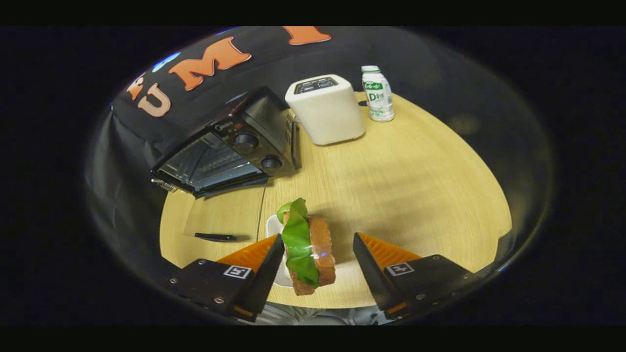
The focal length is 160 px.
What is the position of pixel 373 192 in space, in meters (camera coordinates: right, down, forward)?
(0.096, 0.020, 0.259)

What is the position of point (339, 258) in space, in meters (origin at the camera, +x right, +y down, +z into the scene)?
(0.035, 0.135, 0.221)

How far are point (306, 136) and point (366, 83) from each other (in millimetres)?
208

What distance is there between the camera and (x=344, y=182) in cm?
28.7

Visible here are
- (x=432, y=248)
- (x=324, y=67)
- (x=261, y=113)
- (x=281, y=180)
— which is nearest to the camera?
(x=432, y=248)

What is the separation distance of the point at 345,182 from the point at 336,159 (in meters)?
0.065

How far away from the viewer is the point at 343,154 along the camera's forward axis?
32.0 cm

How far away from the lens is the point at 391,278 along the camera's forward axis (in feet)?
0.208

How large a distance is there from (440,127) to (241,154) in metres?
0.438

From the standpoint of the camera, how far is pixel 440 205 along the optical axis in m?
0.204

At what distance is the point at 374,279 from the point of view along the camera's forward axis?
8.0 cm

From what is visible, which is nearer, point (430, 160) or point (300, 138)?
point (430, 160)

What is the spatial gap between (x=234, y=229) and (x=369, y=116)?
43.9cm

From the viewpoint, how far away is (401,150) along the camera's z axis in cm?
28.1

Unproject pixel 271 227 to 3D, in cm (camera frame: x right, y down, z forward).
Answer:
(-7.1, 7.9, 23.3)

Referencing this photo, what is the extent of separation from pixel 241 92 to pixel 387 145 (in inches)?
24.73

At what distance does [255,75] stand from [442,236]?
30.98 inches

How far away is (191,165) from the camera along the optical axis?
37.6 cm

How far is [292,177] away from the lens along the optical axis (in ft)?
1.087

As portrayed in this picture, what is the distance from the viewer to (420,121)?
0.989 feet

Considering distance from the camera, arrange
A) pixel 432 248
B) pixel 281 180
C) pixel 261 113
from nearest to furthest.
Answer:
1. pixel 432 248
2. pixel 261 113
3. pixel 281 180

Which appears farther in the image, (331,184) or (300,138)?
(300,138)
